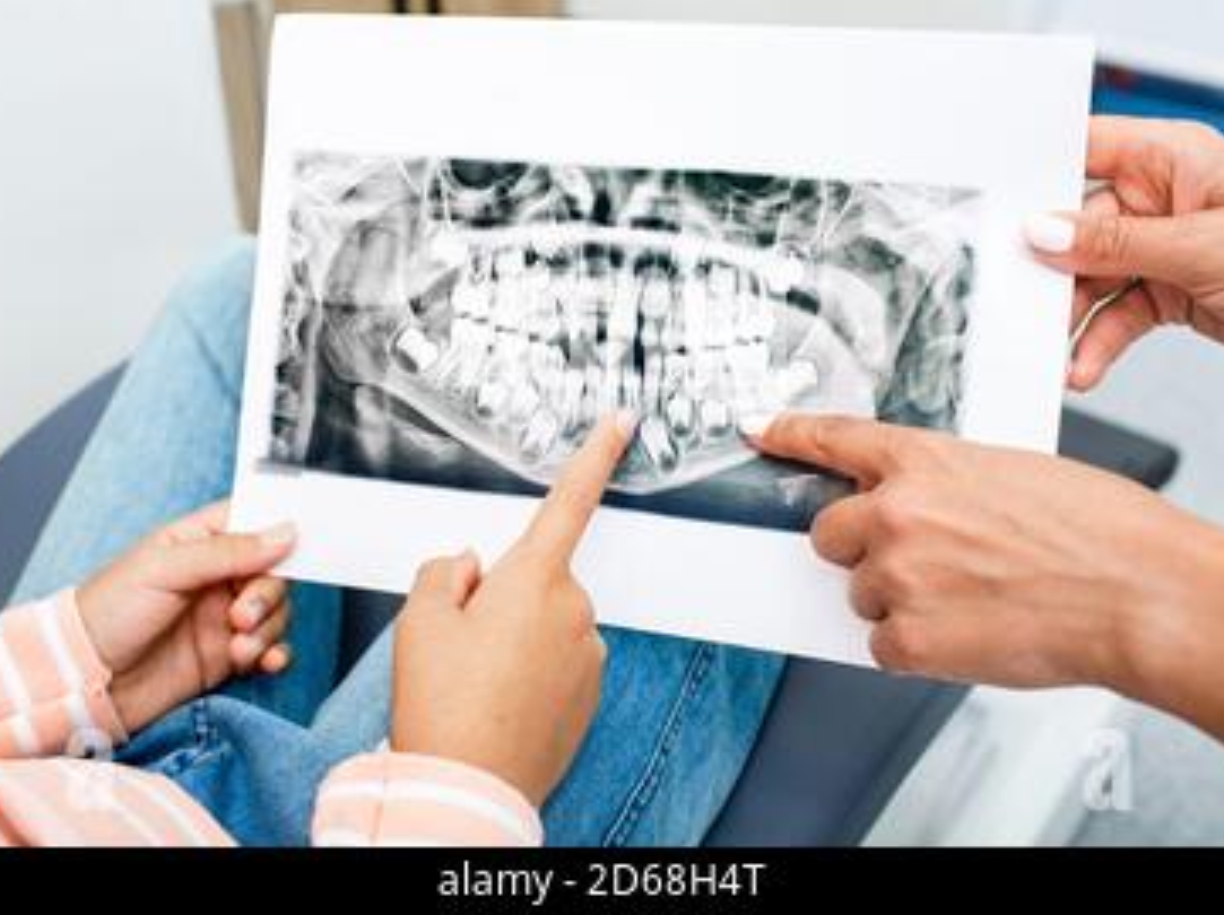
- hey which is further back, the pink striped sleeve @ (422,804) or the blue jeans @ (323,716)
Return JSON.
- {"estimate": "blue jeans"}
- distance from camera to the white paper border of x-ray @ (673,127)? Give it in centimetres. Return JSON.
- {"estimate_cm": 73.0}
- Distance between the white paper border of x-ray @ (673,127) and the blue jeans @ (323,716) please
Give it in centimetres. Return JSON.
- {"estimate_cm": 24.9}
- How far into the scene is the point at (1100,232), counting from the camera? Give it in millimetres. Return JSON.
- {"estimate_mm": 690}
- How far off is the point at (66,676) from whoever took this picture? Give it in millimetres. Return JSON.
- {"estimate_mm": 714}
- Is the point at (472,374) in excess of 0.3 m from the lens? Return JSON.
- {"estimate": true}
